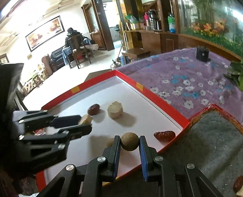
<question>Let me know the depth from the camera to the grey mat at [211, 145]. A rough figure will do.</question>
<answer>Roughly 0.11m.</answer>
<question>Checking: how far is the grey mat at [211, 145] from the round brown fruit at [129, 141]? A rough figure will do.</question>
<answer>Roughly 0.14m.</answer>
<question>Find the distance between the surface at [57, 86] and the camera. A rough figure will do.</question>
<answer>Roughly 2.29m.</answer>
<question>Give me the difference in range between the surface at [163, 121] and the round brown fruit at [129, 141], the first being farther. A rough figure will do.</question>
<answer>Roughly 0.06m.</answer>
